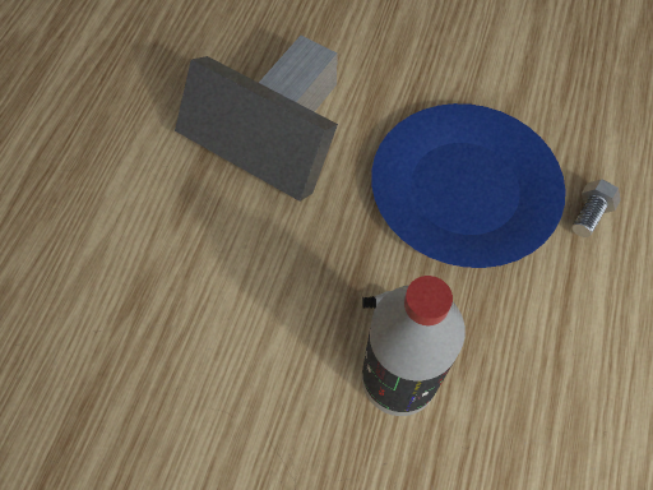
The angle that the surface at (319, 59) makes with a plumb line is 90°.
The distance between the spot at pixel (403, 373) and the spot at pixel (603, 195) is 31.4 cm.
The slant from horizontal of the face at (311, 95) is 89°.
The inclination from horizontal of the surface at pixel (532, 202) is 20°.
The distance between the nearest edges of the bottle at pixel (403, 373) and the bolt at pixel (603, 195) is 19.5 cm.
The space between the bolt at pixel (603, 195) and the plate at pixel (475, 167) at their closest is 1.2 cm.
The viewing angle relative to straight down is 27°.
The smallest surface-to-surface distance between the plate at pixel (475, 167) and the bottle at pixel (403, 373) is 8.2 cm.
